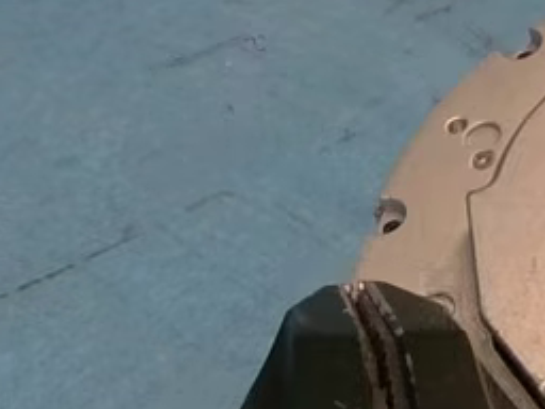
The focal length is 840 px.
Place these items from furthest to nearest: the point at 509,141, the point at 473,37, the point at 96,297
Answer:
the point at 473,37 > the point at 96,297 > the point at 509,141

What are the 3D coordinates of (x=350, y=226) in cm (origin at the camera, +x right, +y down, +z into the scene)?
(1.5, 0.5, 16.3)

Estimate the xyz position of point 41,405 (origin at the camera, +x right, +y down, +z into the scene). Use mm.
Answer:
(-35, 31, 128)

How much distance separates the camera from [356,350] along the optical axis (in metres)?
0.080

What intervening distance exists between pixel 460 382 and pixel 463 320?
3.1cm

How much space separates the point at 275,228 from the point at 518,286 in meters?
0.067

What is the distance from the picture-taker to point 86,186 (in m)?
0.172

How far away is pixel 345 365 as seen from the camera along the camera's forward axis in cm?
7.7

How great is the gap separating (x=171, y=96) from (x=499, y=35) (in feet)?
0.299

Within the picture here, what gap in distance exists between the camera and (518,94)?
0.125 m

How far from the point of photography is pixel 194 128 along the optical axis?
18.9 centimetres

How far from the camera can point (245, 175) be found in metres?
0.176

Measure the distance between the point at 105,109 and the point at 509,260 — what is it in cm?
11.7

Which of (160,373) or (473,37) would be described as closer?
(160,373)

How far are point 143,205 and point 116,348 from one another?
0.124ft

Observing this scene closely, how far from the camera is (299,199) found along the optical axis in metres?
0.169

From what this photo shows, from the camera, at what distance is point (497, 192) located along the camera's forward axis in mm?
114

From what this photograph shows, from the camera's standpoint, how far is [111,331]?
141 millimetres

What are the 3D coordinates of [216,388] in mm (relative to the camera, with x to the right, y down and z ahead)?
(-9, 29, 131)

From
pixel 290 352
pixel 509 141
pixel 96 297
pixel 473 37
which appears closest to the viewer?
pixel 290 352

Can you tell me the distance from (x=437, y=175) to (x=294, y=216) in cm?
4.5

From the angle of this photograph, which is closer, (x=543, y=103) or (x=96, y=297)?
(x=543, y=103)
